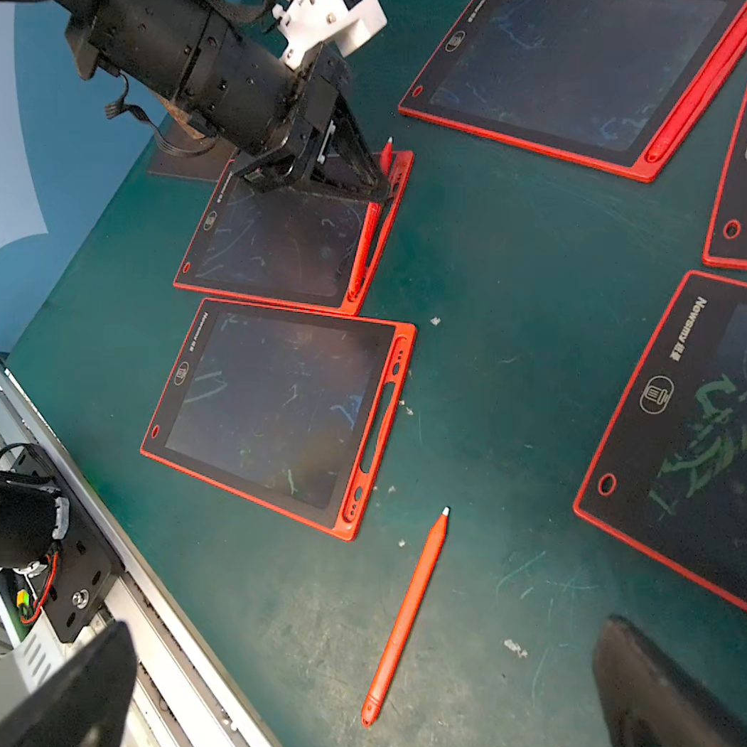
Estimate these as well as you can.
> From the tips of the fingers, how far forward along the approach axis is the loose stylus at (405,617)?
5.1 in
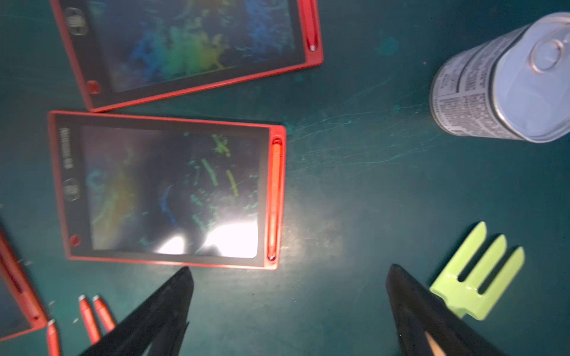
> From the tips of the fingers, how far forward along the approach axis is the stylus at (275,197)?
4.3 in
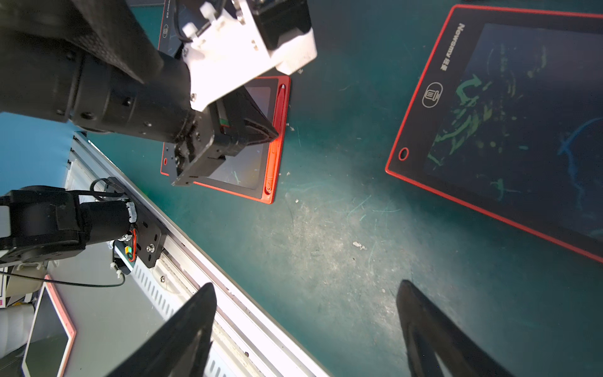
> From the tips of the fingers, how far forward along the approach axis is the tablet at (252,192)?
6.7 in
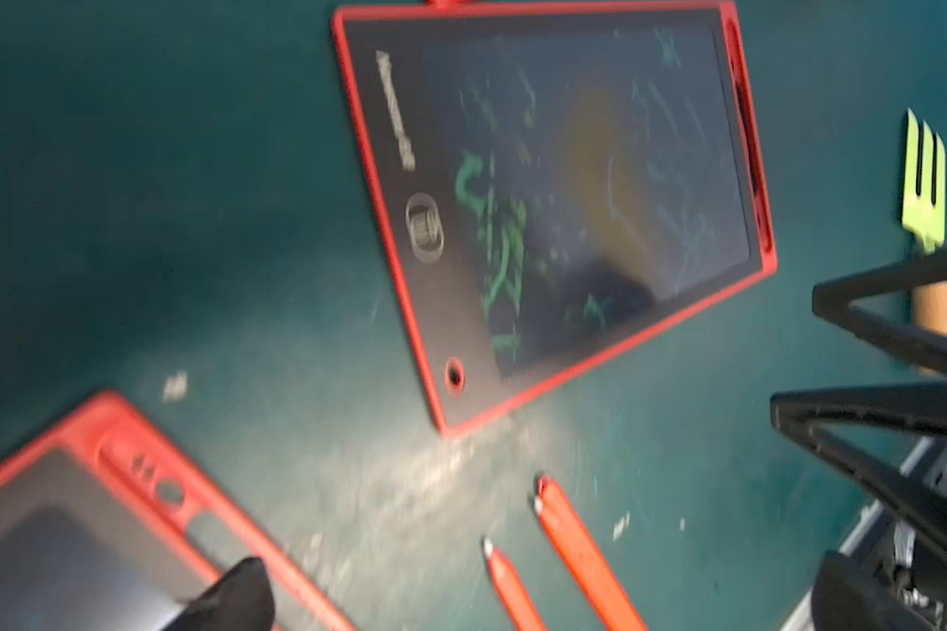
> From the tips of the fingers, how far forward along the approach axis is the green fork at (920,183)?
13.2 in
